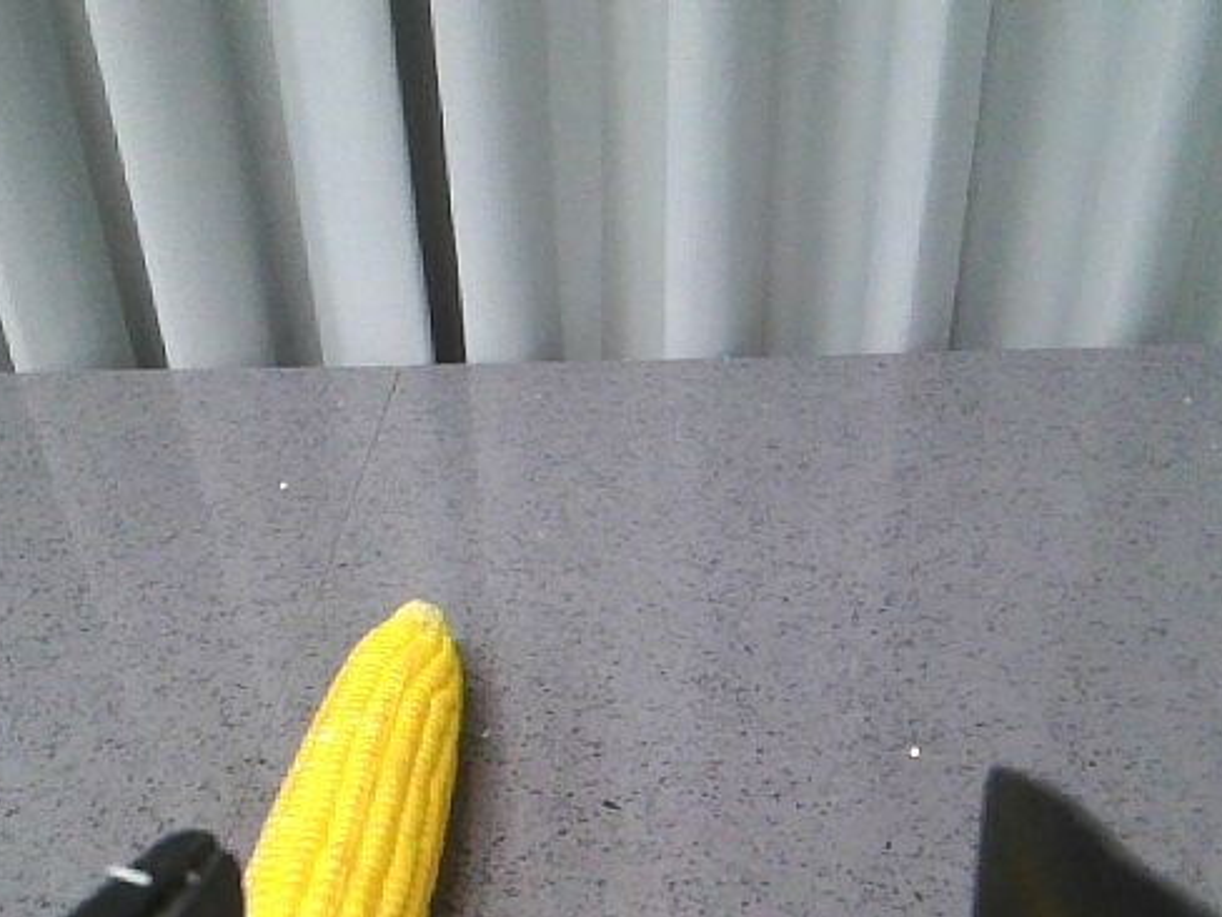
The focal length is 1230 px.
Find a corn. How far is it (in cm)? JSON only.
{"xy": [341, 870], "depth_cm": 32.3}
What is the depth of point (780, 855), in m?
0.387
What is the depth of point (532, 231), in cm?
69.3
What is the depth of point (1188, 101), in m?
0.636
